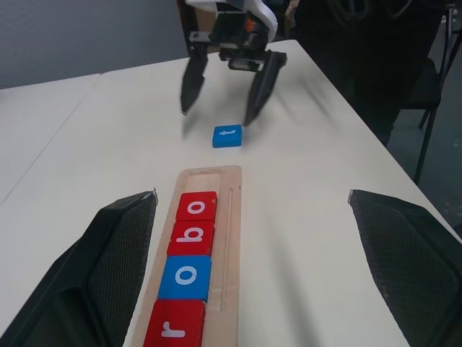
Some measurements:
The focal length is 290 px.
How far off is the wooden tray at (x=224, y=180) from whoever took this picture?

Close to 29 cm.

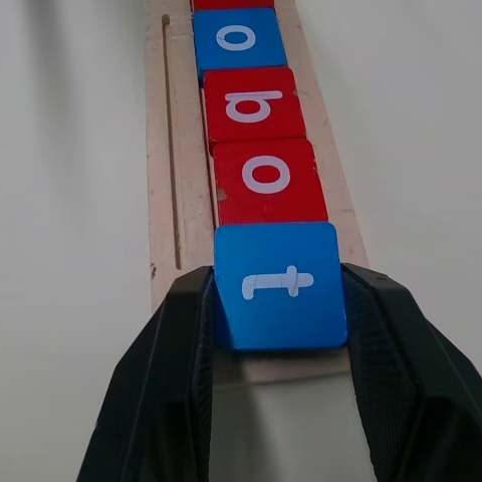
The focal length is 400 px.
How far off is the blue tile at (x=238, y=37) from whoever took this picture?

Close to 13 cm.

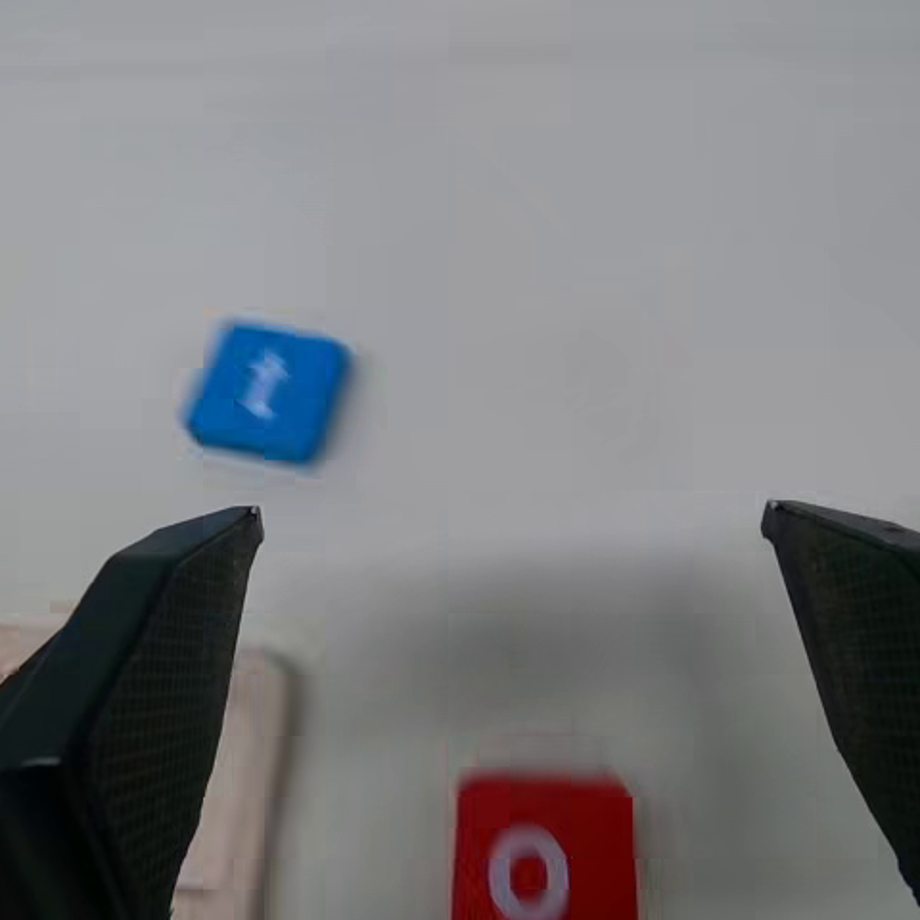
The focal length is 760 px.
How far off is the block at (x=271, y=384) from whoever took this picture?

Close to 17 cm.

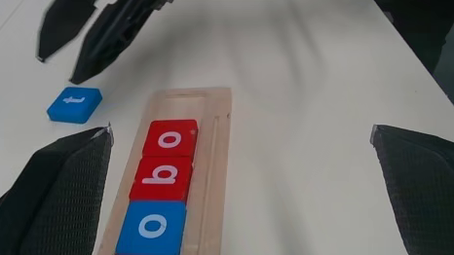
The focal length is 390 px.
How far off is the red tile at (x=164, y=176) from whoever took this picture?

Close to 23 cm.

